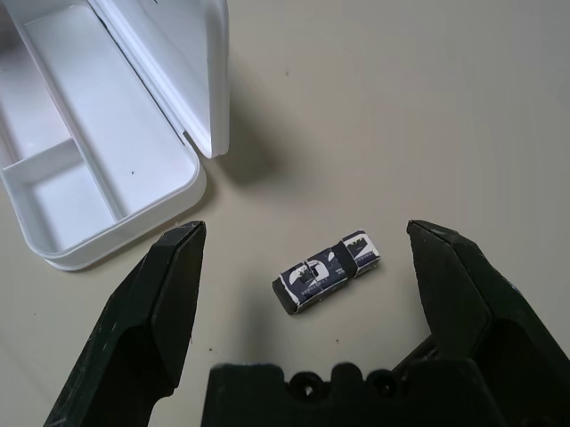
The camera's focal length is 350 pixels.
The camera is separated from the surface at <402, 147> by 7.8 in.
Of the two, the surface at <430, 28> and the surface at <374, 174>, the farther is the surface at <430, 28>.
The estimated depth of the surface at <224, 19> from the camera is 4.4 in.
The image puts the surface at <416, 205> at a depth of 7.1 in.
